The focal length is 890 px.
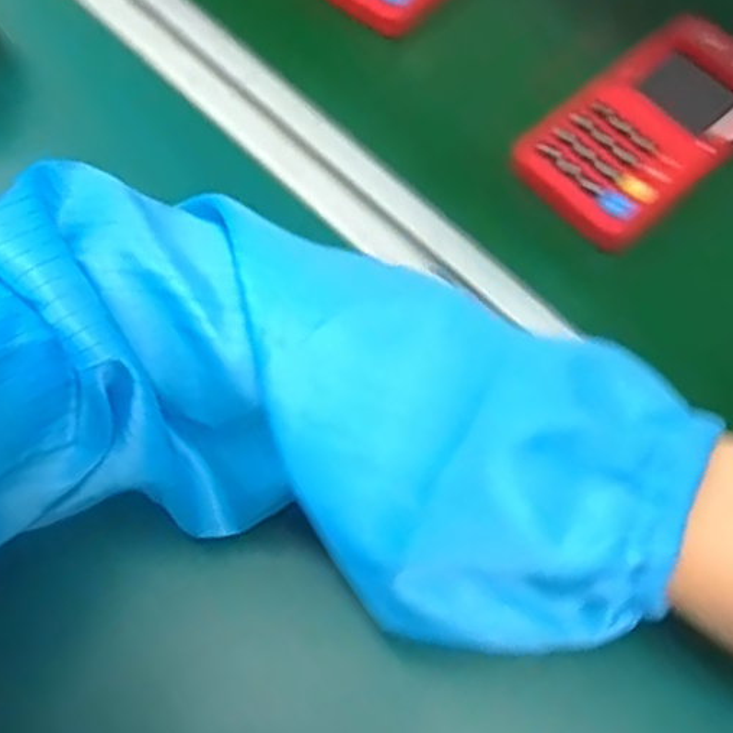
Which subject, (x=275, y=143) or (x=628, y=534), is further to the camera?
(x=275, y=143)

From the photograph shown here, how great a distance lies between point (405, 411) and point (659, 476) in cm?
7.4

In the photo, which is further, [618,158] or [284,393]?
[618,158]

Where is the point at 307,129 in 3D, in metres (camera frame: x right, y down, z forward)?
(-0.031, -0.123, 0.463)

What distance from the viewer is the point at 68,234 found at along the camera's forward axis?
0.943 ft

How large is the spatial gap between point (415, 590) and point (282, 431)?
61mm

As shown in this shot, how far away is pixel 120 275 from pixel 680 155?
29.0 centimetres

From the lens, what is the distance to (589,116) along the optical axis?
44.5 cm

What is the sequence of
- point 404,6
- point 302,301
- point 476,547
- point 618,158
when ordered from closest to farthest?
point 476,547 → point 302,301 → point 618,158 → point 404,6

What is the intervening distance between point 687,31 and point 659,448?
29.4 centimetres

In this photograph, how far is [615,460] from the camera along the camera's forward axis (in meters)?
0.25

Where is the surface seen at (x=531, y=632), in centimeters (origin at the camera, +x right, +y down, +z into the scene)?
(4.9, 7.9, 26.7)

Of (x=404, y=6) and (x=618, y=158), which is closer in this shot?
(x=618, y=158)

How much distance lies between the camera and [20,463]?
0.28 m

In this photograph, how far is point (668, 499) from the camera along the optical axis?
0.25 metres

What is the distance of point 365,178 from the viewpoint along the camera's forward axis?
0.45 m

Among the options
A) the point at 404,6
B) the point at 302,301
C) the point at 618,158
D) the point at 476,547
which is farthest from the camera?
the point at 404,6

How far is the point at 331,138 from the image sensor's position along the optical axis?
45.6cm

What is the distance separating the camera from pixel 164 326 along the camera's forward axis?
0.28 meters

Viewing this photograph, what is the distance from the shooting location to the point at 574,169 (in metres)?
0.43

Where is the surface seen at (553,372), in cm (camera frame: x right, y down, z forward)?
(5.4, 0.2, 25.6)

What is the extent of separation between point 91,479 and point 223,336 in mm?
71

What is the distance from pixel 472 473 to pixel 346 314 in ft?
0.21
